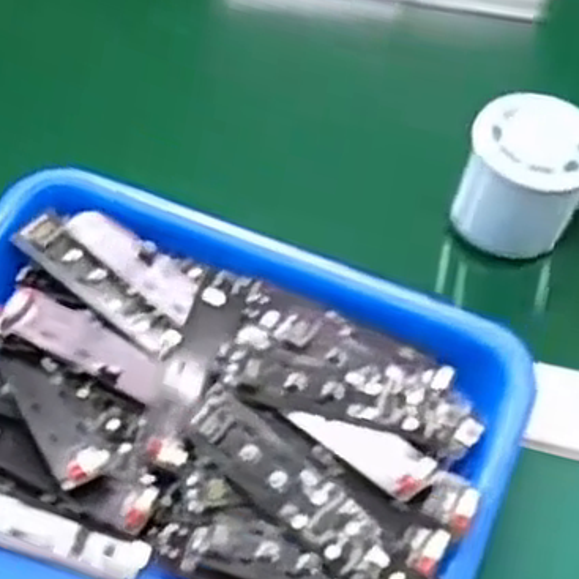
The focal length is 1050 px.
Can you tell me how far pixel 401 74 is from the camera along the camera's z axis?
3.999 feet

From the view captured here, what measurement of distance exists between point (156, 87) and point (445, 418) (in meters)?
0.754

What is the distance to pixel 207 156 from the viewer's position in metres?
1.156

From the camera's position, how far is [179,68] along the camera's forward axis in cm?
111.0

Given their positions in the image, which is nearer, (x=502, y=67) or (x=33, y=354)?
(x=33, y=354)

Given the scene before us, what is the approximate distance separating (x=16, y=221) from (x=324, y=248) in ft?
2.468

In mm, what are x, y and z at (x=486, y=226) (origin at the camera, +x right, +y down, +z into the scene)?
(95, -31, 525)

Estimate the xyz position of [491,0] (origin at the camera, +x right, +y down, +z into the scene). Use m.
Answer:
(0.229, -0.330, 1.213)

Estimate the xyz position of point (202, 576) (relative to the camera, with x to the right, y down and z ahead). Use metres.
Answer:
(-0.033, 0.109, 0.407)

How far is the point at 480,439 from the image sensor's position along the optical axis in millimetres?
427

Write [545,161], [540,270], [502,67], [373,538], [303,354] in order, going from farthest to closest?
[502,67] > [540,270] > [545,161] > [303,354] > [373,538]

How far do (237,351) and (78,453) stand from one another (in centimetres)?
7.6

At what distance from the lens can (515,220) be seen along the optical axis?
51.3 cm

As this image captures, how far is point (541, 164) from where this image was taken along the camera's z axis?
0.485 meters

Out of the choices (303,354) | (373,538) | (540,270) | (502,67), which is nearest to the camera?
(373,538)

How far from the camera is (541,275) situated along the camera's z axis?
0.570 metres

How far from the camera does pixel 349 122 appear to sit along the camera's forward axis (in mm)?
1204

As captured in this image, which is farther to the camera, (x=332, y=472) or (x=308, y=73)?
(x=308, y=73)

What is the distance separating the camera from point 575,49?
1232 mm

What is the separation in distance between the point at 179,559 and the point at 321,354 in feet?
0.329

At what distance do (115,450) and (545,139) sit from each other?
0.240 meters

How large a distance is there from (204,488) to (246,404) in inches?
1.48

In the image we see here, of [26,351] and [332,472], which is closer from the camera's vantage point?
[332,472]
